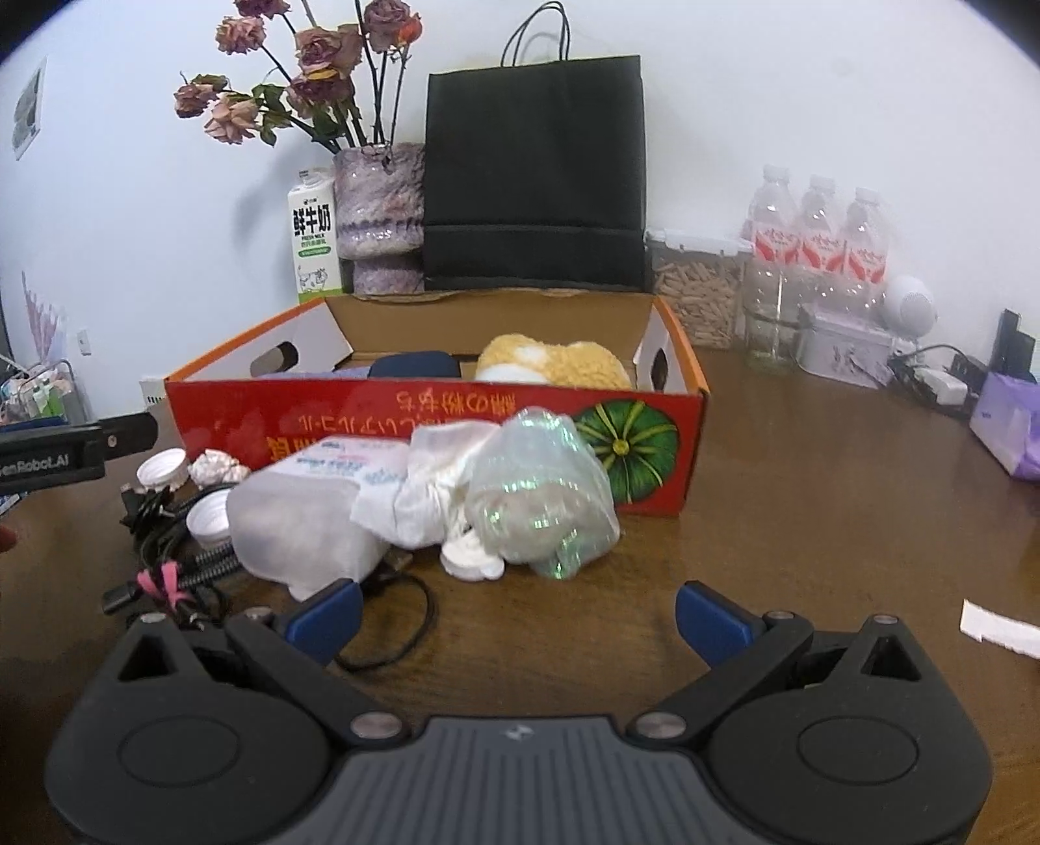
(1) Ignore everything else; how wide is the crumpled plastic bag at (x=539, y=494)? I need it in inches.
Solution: 2.3in
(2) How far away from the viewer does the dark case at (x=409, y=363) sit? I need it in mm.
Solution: 354mm
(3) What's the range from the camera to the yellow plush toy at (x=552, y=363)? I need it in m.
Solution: 0.295m
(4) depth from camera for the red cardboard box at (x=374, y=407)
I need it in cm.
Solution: 23.4cm
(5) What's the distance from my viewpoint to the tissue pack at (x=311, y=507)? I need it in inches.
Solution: 6.9in
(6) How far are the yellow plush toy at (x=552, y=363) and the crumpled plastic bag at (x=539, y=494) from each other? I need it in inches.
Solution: 5.4in
